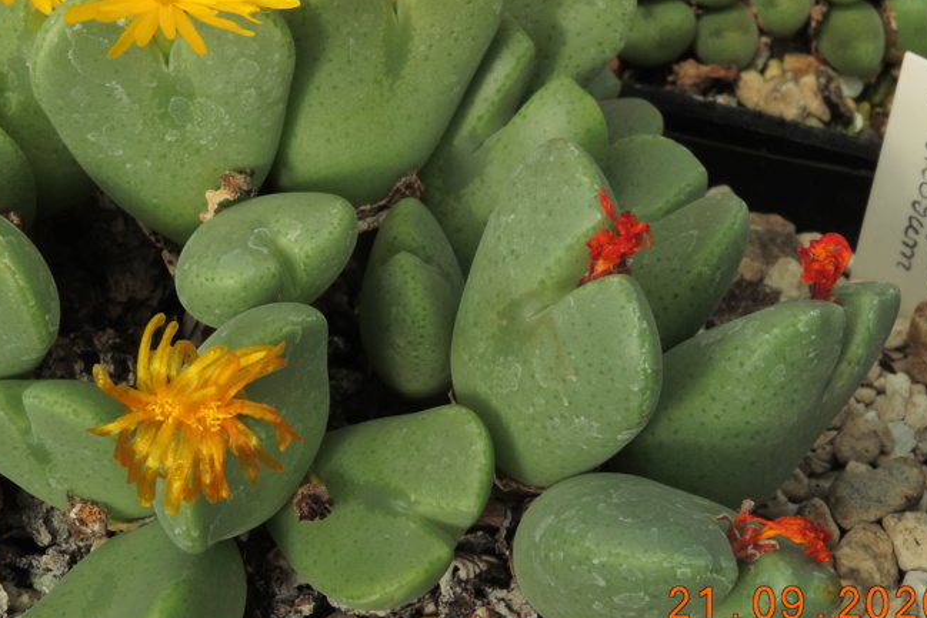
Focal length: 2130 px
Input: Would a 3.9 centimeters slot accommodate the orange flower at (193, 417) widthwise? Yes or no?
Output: yes
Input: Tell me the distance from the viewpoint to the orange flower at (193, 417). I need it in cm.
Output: 18.9 centimeters
